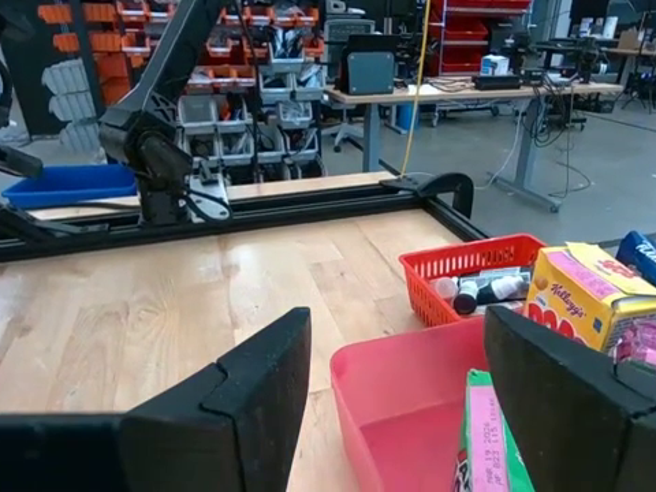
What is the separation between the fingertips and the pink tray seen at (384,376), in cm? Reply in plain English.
Right now, the pink tray seen at (384,376) is 20.3cm from the gripper tips.
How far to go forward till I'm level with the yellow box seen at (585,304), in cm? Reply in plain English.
In the pointing direction, the distance still to close between the jaws and the yellow box seen at (585,304) is 12.6cm.
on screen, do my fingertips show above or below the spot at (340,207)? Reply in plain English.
The fingertips appear below the spot at (340,207) in the 2D image.
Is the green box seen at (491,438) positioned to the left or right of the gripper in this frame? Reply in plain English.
In this image, the green box seen at (491,438) sits on the gripper's right.
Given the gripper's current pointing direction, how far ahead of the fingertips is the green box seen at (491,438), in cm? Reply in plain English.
The forward offset of the green box seen at (491,438) from the gripper's fingertips along the tool axis is 3.1cm.
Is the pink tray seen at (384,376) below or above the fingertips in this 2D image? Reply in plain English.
The pink tray seen at (384,376) appears below the fingertips in the 2D image.
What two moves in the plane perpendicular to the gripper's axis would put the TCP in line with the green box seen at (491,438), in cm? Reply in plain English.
The alignment correction needed for the green box seen at (491,438) in the tool frame is 4.0cm right and 6.6cm down.
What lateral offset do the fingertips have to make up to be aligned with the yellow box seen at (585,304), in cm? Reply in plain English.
The lateral move that lines the hand up with the yellow box seen at (585,304) is 12.0cm right.
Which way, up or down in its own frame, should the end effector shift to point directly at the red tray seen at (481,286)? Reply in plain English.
For pointing at the red tray seen at (481,286), the required vertical shift in the gripper's frame is down.
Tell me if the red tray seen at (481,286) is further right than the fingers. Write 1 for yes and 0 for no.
1
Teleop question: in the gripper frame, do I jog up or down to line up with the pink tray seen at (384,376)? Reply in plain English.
To aim directly at the pink tray seen at (384,376), the end effector must shift, in its own frame, down.
